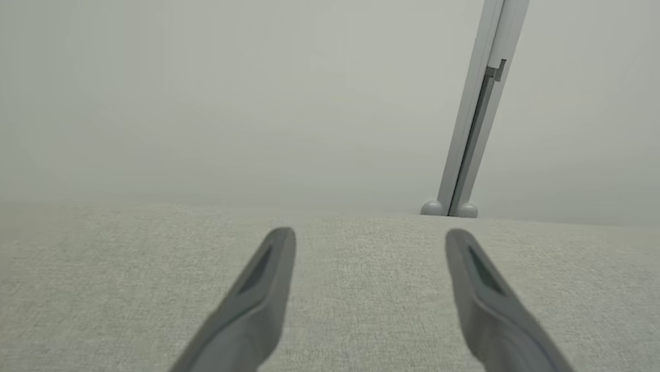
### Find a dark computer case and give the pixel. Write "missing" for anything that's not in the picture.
missing

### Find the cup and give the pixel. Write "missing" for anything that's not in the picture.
missing

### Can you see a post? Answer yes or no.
Yes

